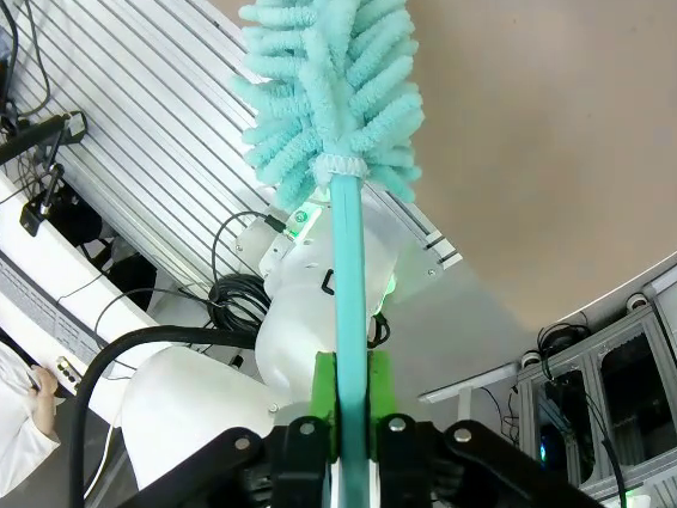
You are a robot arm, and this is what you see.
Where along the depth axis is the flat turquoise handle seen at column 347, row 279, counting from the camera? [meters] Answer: 0.125
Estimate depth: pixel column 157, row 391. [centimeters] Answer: 28.2
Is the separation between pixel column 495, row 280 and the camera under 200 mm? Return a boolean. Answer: False
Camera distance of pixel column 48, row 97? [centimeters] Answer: 52.3
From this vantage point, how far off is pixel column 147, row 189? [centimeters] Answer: 57.1
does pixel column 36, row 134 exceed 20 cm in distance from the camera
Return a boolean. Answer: True
